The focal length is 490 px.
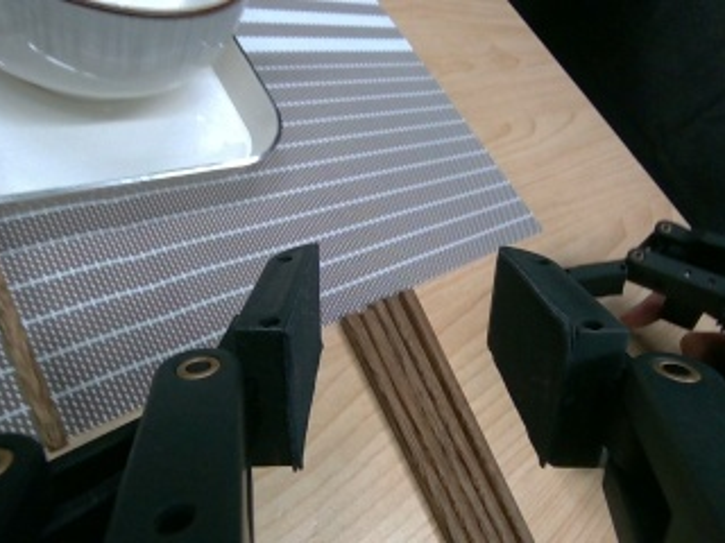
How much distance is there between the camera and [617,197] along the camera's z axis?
369 millimetres

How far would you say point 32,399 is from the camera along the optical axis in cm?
12.1

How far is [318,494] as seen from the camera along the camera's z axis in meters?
0.166

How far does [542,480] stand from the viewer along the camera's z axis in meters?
0.211

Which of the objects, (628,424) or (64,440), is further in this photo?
(64,440)

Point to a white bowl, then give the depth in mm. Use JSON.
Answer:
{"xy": [75, 39], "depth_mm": 141}

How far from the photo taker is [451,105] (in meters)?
0.321

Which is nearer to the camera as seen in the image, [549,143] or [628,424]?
[628,424]

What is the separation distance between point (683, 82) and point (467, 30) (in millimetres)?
879

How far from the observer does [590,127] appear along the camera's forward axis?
0.405 m

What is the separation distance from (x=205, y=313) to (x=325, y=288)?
0.051m

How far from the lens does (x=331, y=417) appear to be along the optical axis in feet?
0.594

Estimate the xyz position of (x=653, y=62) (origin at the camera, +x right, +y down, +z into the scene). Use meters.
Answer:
(0.623, -0.448, 1.044)

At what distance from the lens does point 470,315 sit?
23.8cm

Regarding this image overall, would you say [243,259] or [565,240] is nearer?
[243,259]

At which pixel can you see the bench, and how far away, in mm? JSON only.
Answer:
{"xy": [515, 125], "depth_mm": 348}

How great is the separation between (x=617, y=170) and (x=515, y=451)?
0.906 feet

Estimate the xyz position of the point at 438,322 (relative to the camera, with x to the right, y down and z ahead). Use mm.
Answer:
(35, 23, 227)

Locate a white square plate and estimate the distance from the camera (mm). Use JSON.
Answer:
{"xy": [109, 145], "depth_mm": 189}

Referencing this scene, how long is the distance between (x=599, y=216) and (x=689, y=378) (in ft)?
0.998
